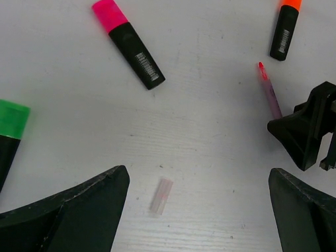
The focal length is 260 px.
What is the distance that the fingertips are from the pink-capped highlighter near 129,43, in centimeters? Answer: 19.5 cm.
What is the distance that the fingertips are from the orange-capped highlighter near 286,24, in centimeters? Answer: 29.2 cm.
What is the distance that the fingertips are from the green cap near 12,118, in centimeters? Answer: 19.9 cm.
